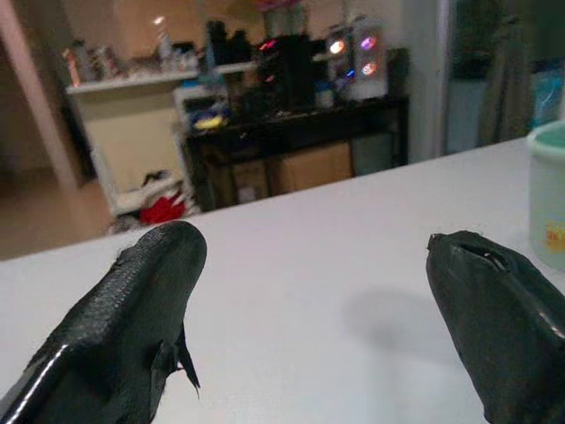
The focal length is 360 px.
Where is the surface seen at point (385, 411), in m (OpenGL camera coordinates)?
(0.070, -0.142, -0.254)

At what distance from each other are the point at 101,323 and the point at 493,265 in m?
0.074

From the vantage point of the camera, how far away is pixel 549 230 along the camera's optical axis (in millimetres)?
363

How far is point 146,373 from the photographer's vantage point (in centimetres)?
6.6

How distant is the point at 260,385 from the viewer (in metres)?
0.290

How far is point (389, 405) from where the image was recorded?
25.8cm

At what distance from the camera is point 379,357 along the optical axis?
0.301 metres

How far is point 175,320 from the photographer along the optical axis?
0.078 metres

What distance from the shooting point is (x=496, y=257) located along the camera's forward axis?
7.4 centimetres

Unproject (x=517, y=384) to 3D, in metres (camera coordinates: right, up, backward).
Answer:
(0.043, -0.032, -0.067)

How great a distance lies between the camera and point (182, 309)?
84 millimetres

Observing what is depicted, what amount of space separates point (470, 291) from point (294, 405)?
23.2cm

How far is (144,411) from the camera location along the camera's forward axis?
6.6 centimetres

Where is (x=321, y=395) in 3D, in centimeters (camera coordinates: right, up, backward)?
(2.7, -14.1, -27.5)

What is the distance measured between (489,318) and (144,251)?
0.238 ft

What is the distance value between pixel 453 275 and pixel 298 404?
0.748 feet
